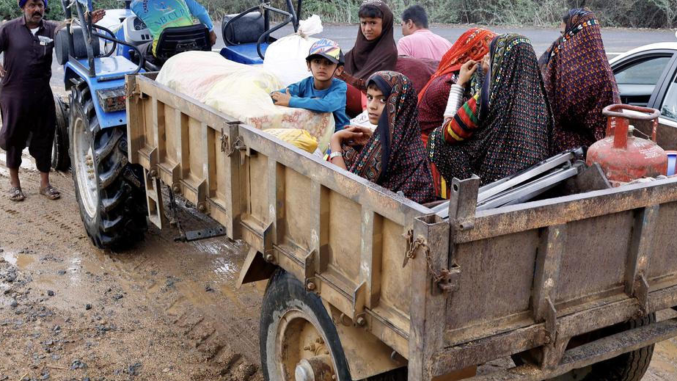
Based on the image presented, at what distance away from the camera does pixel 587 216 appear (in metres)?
2.79

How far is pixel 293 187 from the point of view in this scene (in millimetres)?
3369

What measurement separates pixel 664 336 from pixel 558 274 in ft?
2.32

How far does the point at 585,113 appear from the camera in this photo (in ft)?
13.5

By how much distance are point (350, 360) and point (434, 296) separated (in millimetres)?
670

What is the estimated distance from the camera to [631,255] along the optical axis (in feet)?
9.84

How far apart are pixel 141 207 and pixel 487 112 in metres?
3.02

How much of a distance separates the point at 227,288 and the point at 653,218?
320 cm

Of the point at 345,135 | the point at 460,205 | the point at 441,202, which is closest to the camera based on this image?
the point at 460,205

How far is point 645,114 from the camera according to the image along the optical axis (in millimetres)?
3476

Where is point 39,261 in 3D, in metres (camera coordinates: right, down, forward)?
(-2.14, 0.51, 5.82)

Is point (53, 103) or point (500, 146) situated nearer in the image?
point (500, 146)

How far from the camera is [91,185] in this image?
6.20 metres

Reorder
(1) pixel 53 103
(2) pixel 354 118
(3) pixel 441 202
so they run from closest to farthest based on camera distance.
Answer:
(3) pixel 441 202 < (2) pixel 354 118 < (1) pixel 53 103

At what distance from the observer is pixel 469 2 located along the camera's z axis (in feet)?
67.3

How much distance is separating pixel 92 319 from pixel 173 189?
1093mm

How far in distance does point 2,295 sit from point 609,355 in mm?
3908

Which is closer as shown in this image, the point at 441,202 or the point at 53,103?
the point at 441,202

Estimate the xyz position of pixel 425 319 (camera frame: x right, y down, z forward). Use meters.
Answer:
(0.28, 0.41, 2.55)

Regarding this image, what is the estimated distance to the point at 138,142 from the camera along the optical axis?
499 cm

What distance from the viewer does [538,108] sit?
3.71m

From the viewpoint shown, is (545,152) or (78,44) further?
(78,44)

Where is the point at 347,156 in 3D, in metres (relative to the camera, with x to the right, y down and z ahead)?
(0.04, -0.16, 3.87)
